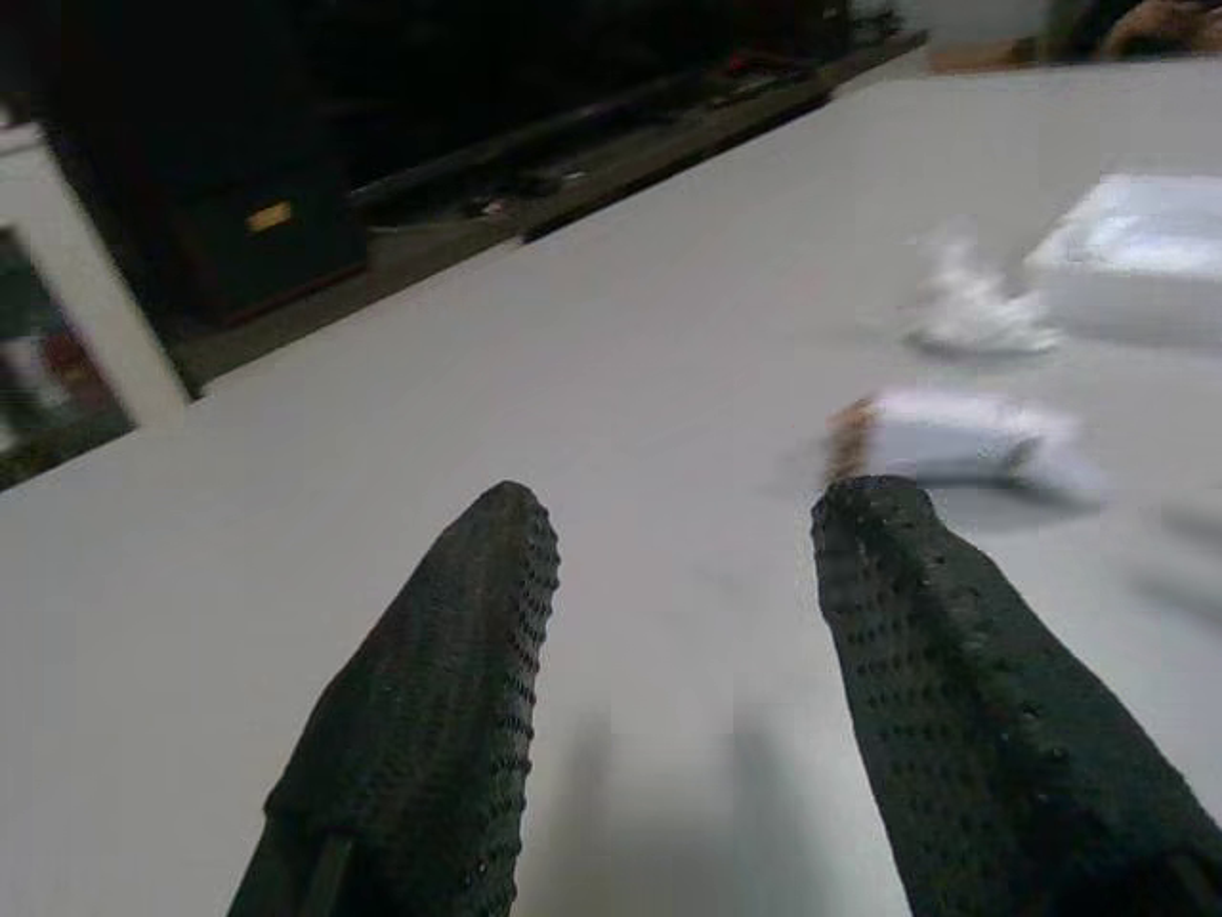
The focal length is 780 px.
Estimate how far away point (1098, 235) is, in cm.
44.1
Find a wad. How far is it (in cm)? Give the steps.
Pixel: (946, 436)
Endpoints: (964, 485), (972, 394)
Size in pixels = √((972 - 964)² + (485 - 394)²) = 91 px
Real size ≈ 3.4 cm
Depth = focal length × real size / size in pixels = 780 × 3.4 / 91 = 29.1 cm
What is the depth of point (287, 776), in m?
0.061
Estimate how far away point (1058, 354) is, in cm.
36.3
